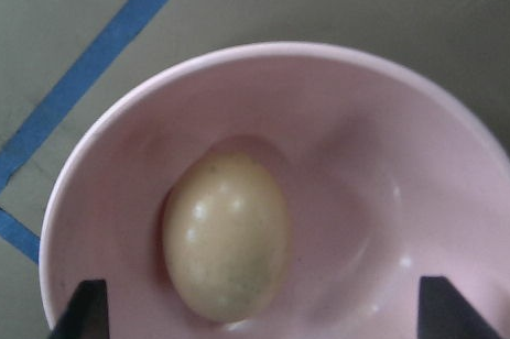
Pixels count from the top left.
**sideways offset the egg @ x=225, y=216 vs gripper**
left: 1.1 centimeters

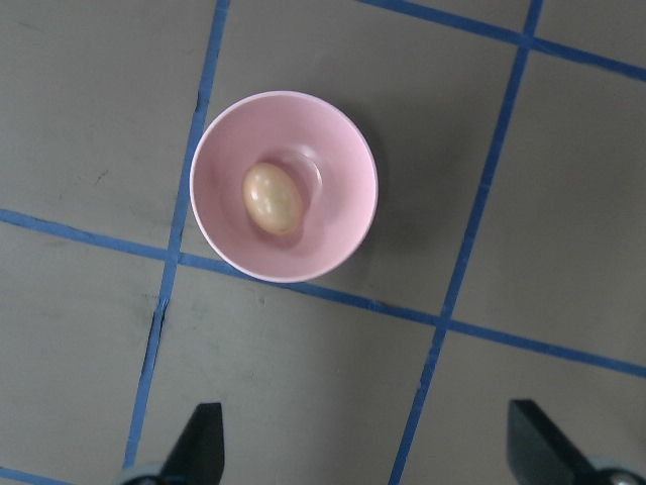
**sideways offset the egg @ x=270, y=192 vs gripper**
left: 5.6 centimeters

